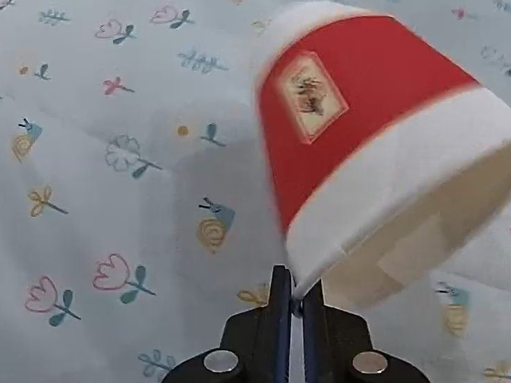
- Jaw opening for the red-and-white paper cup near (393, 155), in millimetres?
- I'd estimate 77 mm.
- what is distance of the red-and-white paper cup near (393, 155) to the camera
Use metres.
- That's 0.090 m.
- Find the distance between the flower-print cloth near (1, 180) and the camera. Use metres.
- It's about 0.159 m away.
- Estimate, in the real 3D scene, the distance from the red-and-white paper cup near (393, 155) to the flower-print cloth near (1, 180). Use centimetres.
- About 16.6 cm.
